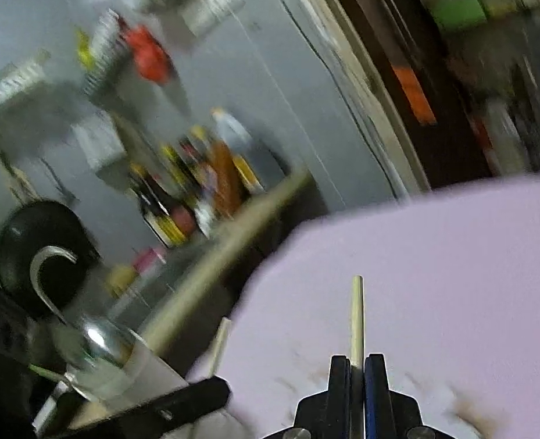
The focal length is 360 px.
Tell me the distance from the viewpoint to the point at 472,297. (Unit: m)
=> Somewhere near 0.257 metres.
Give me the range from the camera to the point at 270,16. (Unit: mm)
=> 704 millimetres from the camera.
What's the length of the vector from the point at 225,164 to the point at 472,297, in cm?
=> Around 70.1 centimetres, point to point.
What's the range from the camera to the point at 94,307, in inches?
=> I'd say 38.2 inches.
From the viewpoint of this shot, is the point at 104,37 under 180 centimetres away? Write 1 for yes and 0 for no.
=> 1
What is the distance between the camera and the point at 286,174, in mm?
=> Close to 932 millimetres.
